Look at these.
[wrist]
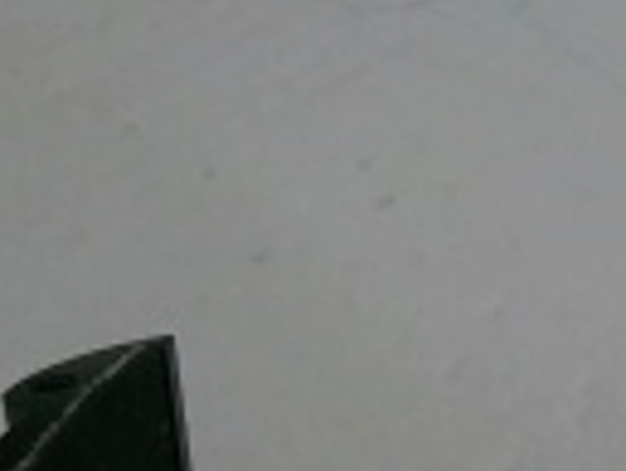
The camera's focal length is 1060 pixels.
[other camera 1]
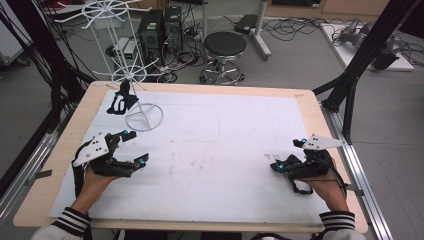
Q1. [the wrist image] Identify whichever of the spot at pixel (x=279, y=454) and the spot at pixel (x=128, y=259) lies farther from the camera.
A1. The spot at pixel (x=128, y=259).

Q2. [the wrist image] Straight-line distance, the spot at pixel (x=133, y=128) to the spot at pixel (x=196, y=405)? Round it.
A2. 9 cm.

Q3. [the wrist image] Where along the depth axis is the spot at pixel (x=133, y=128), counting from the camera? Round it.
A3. 29 cm.

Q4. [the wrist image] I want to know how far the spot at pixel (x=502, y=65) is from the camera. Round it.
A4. 29 cm.

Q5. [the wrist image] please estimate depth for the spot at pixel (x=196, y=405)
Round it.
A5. 23 cm.

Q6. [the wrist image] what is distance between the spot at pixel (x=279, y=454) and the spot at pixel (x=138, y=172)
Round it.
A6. 9 cm.

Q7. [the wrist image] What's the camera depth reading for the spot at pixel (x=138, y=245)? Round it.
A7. 26 cm.

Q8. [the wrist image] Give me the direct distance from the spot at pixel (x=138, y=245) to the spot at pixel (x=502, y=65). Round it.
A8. 11 cm.

